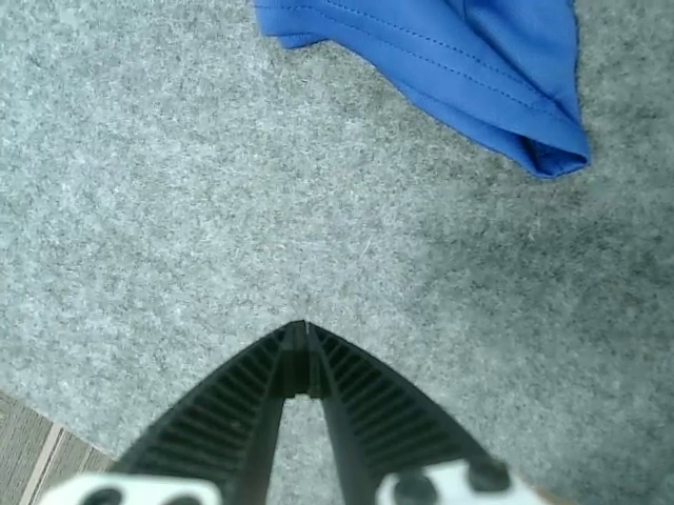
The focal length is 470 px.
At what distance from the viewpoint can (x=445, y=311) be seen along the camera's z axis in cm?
19.9

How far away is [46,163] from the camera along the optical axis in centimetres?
23.1

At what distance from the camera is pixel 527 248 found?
0.19 meters

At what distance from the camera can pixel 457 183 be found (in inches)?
7.66

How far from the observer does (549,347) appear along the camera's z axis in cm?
19.2

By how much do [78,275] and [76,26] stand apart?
0.12 m

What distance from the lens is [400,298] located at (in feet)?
0.67

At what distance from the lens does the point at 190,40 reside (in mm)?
212

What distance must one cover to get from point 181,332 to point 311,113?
0.387 ft

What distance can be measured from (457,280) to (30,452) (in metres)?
1.19

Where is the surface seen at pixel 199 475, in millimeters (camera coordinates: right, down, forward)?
(-23, 38, 81)

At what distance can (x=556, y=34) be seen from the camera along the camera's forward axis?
0.573 feet

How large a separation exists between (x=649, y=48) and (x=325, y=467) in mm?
215

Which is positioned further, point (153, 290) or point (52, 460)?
point (52, 460)

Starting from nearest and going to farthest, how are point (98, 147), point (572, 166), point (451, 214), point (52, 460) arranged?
point (572, 166) < point (451, 214) < point (98, 147) < point (52, 460)

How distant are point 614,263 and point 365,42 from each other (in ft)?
0.42

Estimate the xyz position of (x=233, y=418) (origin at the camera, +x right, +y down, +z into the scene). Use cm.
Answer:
(-2.0, 3.3, 9.5)

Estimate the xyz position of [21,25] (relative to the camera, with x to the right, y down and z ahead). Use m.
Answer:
(-0.151, -0.110, 0.227)

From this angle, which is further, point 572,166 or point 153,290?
point 153,290

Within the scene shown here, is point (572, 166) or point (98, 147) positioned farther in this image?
point (98, 147)

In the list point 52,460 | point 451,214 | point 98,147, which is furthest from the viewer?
point 52,460

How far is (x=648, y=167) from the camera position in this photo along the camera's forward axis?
0.18 m

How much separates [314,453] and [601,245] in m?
0.15
